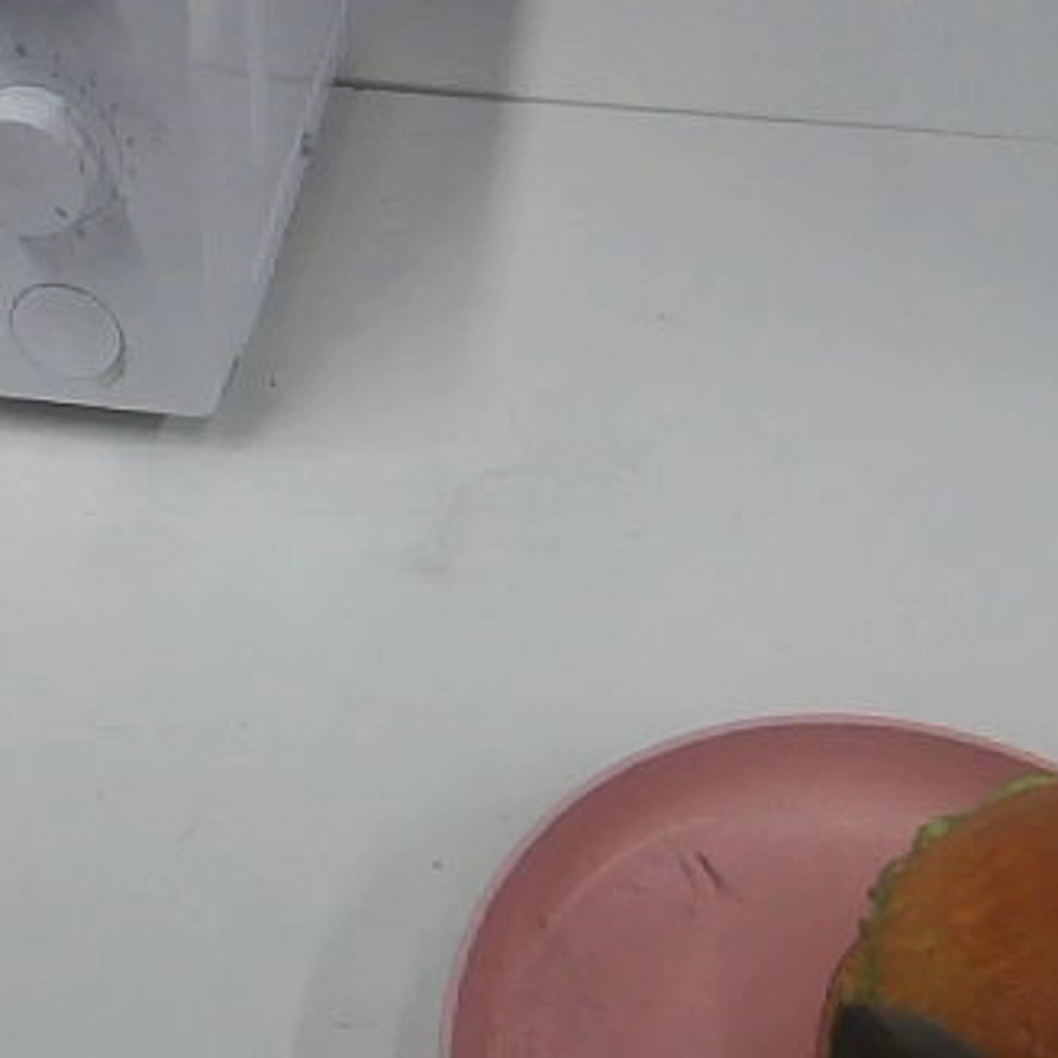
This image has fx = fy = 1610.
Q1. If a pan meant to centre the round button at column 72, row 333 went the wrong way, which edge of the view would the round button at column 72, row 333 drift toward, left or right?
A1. left

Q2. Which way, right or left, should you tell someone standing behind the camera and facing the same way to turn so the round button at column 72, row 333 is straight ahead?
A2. left

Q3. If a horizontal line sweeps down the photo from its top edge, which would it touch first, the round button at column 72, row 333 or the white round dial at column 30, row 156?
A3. the white round dial

